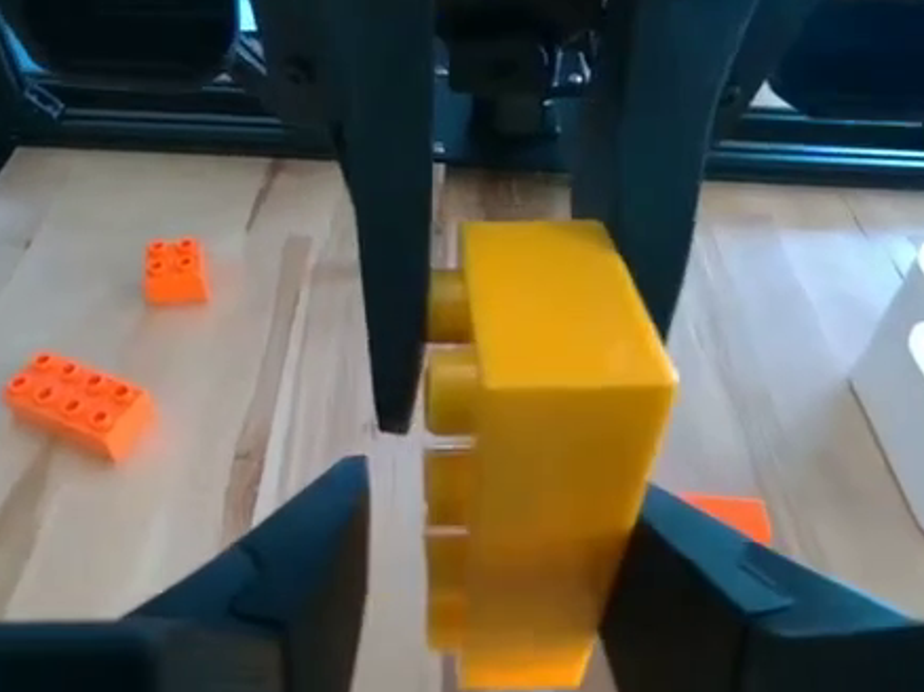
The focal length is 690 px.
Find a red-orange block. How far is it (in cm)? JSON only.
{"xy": [68, 397], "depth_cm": 32.6}
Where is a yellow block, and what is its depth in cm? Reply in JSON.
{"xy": [555, 387], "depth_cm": 6.8}
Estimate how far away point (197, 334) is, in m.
0.383
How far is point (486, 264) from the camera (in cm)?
8.4
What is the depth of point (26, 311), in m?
0.389
